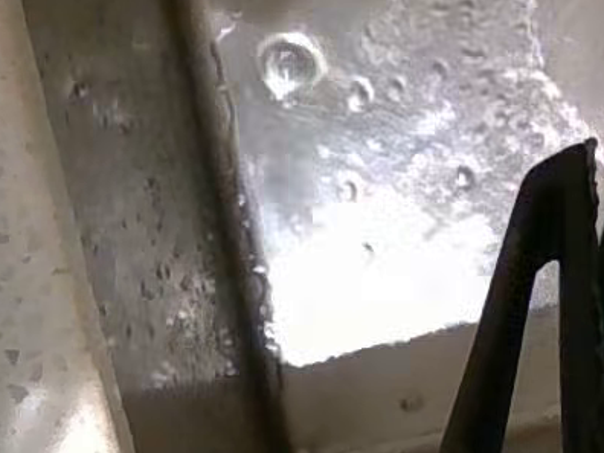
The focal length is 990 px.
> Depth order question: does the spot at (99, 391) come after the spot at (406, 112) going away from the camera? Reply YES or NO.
NO
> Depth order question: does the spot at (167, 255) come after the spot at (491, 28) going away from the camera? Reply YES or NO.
NO
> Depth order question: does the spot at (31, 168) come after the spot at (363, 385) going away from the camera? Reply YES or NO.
NO
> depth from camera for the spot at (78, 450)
approximately 0.224 metres
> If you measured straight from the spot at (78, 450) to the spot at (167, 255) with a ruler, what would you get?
approximately 0.097 metres
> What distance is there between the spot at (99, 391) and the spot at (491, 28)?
approximately 0.268 metres
